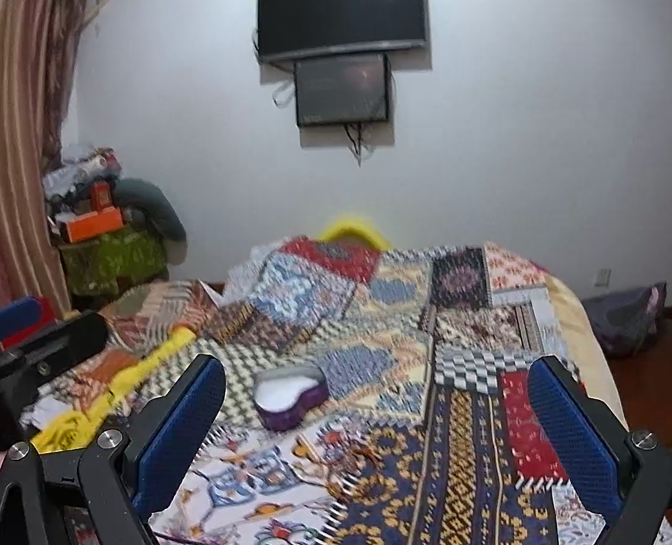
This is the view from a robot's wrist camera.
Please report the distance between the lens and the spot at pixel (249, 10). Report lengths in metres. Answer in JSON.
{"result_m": 1.42}
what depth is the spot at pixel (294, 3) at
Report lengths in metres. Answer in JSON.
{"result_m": 1.30}
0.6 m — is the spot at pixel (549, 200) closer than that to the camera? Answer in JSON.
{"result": false}
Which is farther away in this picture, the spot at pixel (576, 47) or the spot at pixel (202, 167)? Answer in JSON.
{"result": "spot at pixel (202, 167)"}
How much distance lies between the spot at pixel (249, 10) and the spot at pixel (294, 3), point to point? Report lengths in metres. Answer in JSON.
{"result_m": 0.27}
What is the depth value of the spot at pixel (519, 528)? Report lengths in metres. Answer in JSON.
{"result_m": 0.23}
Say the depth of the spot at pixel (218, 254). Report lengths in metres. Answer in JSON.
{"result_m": 1.89}
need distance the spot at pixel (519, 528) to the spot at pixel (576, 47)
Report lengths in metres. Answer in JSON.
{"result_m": 1.74}
